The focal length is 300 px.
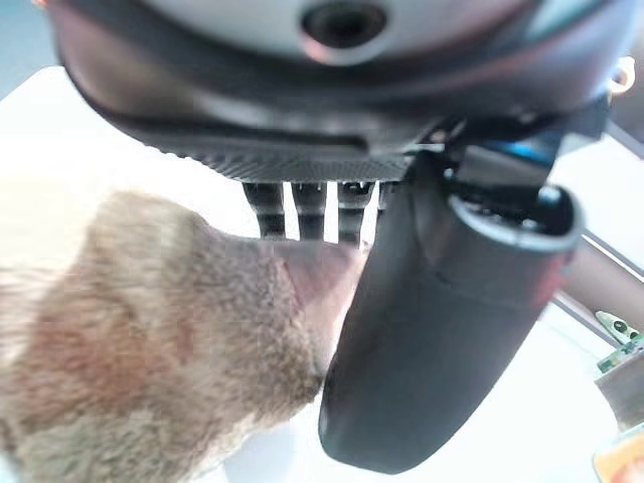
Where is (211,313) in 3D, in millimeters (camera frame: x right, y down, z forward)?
(-30, 14, 74)

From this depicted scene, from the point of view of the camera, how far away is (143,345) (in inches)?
2.56

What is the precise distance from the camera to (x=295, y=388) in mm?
82

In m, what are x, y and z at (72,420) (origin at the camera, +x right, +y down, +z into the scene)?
(-0.051, 0.032, 0.058)

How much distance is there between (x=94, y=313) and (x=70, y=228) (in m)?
0.02

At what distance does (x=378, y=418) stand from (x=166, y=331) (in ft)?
0.17

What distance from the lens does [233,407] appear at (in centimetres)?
7.3

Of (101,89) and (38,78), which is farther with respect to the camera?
(38,78)

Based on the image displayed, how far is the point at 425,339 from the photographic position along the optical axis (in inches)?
2.20

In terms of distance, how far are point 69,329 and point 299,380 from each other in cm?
5.2

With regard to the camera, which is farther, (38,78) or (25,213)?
(38,78)

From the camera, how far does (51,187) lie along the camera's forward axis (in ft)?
0.22

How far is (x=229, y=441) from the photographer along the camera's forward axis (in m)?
0.07

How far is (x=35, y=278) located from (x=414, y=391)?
0.08m

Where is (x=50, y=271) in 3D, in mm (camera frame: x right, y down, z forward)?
(-59, 3, 62)

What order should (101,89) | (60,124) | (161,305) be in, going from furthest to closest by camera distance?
(60,124) > (161,305) > (101,89)

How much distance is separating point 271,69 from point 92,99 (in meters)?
0.03

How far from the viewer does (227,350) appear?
74 mm

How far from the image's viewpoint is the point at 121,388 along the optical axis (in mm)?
62

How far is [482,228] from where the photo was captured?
0.04 metres

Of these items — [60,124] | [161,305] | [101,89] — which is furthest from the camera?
[60,124]

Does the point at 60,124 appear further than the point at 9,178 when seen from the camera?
Yes
